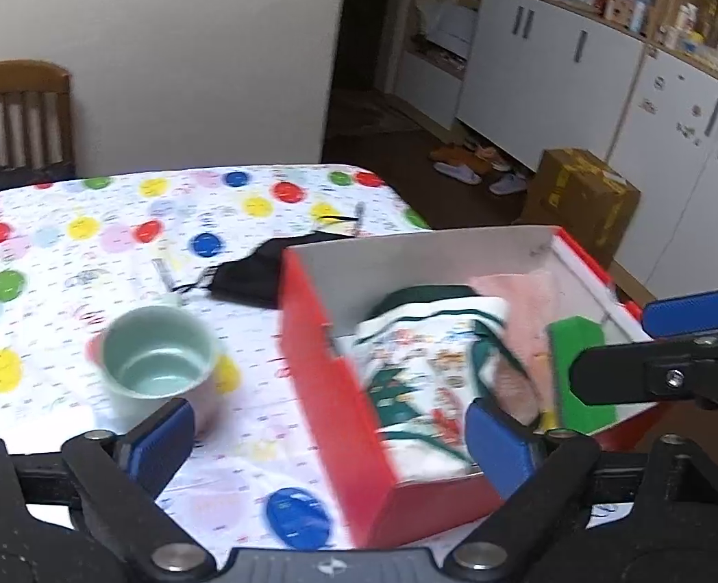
What's the extra depth of pixel (706,192) beyond pixel (506,439)? Measure in m.
Answer:
1.37
Work out how far pixel (655,275) is from the camera's viewpoint. Measure in m.
Answer:
1.75
Given pixel (653,99) and pixel (201,159), return the one closer to the camera.
Answer:
pixel (201,159)
is pixel (634,270) closer than 4 m to the camera
Write 1 for yes and 0 for no.
Answer:
1
Based on this photo, what's the distance between pixel (201,159) and pixel (655,275)? Measure in m.
Answer:
1.66
So how far away from us is pixel (303,43) in this picture? Measure in m.
Answer:
1.25
Give the 3D distance separating pixel (706,192) and pixel (303,43). Measure in m.
Answer:
1.42
